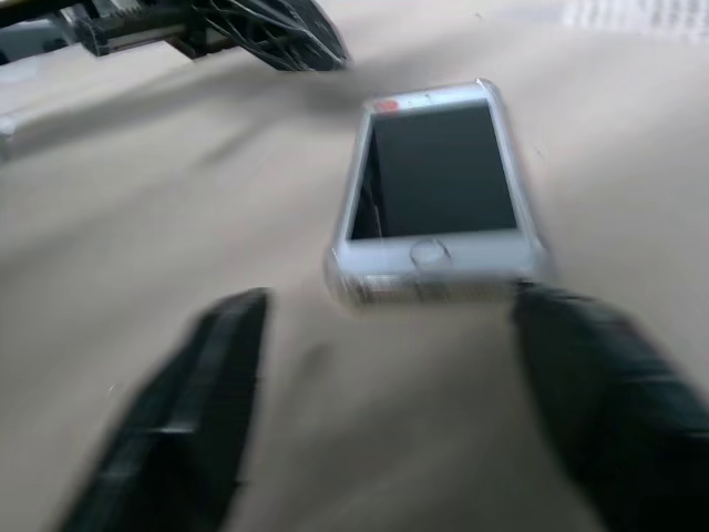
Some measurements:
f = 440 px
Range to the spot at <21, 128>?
approximately 29.8 centimeters
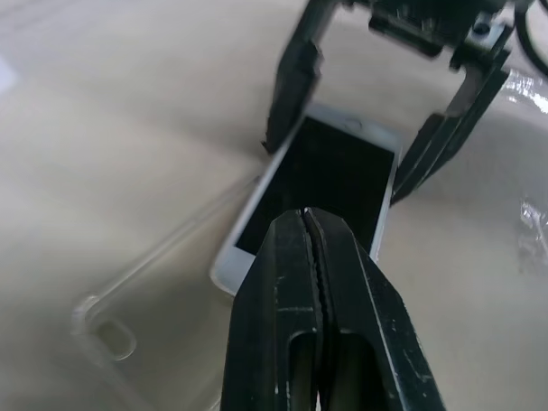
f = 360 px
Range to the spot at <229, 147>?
approximately 18.4 centimeters
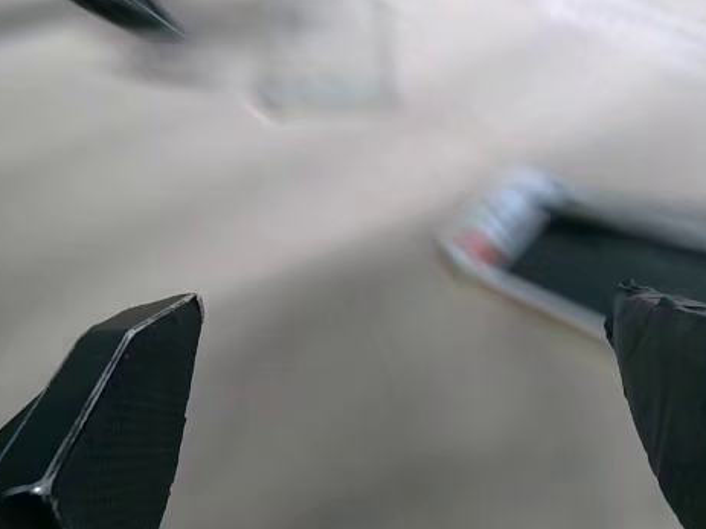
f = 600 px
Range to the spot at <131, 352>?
approximately 7.3 centimeters
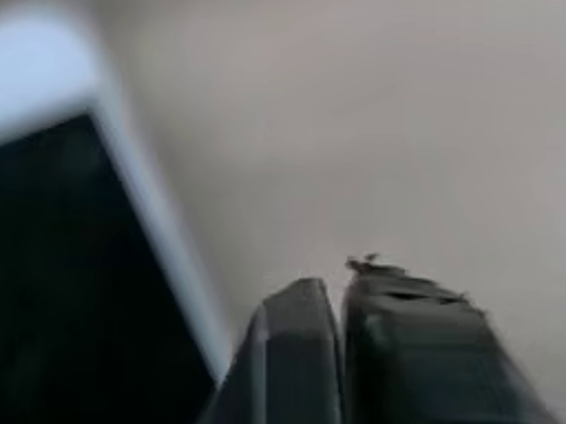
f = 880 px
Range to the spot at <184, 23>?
approximately 15.5 centimeters
